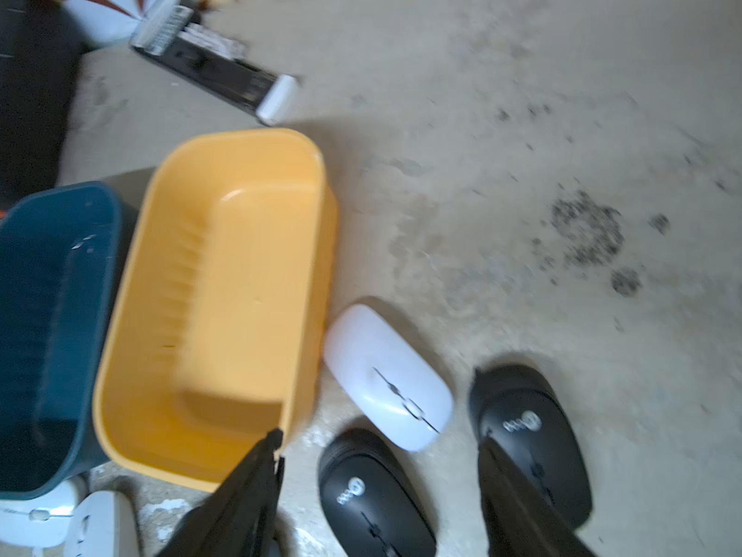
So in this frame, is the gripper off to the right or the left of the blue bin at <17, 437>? right
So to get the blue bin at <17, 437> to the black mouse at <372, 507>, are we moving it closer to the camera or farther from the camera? closer
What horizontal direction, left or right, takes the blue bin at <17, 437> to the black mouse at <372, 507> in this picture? right
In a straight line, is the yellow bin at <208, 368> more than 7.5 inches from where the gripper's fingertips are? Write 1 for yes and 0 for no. 1
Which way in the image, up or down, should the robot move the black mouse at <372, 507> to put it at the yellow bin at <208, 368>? up
